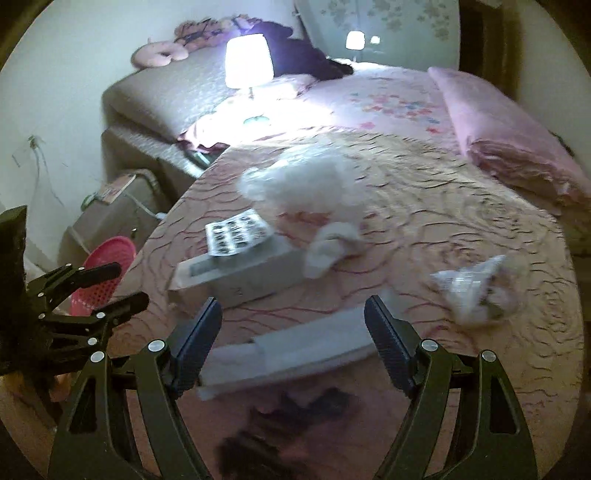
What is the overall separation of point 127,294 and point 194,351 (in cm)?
19.1

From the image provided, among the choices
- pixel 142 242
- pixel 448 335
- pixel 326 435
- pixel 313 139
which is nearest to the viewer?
pixel 326 435

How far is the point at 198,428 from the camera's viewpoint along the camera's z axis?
0.120 meters

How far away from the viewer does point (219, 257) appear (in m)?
0.176

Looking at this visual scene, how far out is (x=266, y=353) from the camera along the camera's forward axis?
137 mm

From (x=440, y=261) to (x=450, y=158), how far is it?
0.244m

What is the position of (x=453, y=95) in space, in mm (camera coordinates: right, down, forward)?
(700, -644, 651)

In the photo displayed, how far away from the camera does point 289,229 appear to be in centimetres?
22.6

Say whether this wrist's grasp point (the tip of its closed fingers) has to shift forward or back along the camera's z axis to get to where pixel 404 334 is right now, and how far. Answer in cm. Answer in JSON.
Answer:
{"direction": "back", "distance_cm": 5.0}

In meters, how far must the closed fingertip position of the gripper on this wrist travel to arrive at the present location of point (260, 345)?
0.044

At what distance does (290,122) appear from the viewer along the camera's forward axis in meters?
0.751

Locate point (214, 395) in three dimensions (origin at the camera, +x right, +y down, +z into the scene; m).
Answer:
(-0.055, 0.106, 0.125)

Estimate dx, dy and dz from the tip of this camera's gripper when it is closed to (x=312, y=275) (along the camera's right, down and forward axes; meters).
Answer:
(0.013, -0.012, 0.043)

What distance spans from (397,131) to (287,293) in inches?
26.81

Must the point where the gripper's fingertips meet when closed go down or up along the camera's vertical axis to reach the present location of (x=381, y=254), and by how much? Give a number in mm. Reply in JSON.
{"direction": "up", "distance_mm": 26}

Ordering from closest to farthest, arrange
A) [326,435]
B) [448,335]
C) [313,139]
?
1. [326,435]
2. [448,335]
3. [313,139]

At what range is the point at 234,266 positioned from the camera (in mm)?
170

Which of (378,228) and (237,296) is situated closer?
(237,296)

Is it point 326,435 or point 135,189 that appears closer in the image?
point 326,435

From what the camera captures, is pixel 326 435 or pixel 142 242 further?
pixel 142 242

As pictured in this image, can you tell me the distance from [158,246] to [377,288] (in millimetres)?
237

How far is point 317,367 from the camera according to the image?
0.129 meters

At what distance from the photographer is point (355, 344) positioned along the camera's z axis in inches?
5.29

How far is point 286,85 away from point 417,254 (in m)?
1.084

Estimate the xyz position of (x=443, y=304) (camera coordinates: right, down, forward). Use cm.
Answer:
(12.7, 5.2, 15.8)

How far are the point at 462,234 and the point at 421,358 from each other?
19.3cm

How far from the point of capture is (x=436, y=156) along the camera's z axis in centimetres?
31.0
